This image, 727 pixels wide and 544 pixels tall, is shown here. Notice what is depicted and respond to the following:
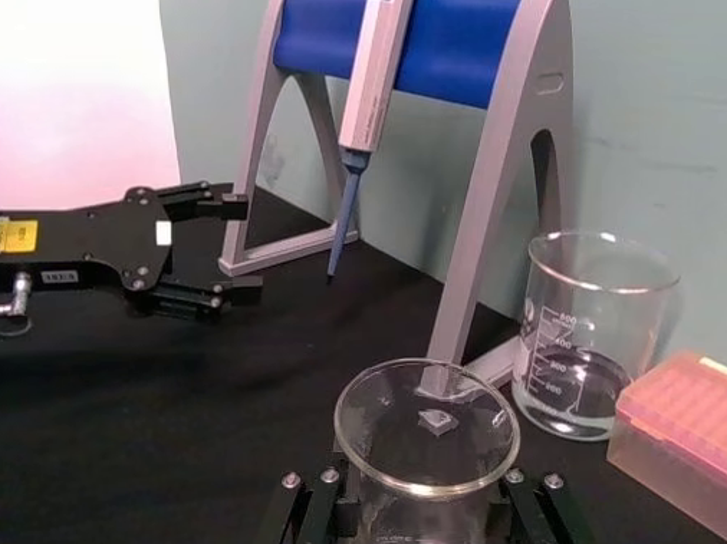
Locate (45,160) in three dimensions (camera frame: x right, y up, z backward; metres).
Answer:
(-0.525, 0.186, -0.950)

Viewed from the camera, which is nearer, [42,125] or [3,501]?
[3,501]

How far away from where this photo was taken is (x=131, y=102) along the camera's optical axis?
99.4 cm

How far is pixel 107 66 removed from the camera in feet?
3.111

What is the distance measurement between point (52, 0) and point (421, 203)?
70.0 cm

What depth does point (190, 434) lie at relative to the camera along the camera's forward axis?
372 millimetres

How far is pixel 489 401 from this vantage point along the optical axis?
0.157 metres

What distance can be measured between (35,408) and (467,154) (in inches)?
15.36

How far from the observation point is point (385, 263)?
61.1cm

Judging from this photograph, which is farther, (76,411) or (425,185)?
(425,185)

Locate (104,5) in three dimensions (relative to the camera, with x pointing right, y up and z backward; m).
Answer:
(-0.416, 0.430, -0.909)

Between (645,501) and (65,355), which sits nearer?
(645,501)

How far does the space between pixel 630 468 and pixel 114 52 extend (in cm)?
96.7

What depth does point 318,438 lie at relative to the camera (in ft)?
1.216

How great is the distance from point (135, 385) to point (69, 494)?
98 millimetres

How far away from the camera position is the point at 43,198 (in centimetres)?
97.3

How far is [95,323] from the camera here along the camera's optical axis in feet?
1.606

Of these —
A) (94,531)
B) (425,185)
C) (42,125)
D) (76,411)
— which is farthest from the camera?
(42,125)

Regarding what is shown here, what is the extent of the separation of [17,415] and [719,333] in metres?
0.472

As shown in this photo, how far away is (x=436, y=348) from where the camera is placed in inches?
14.80

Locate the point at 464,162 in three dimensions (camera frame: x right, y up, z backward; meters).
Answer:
(0.093, 0.100, -0.512)

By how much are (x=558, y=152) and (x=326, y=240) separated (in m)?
0.324

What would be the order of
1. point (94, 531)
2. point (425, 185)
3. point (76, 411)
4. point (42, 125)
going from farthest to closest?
point (42, 125)
point (425, 185)
point (76, 411)
point (94, 531)
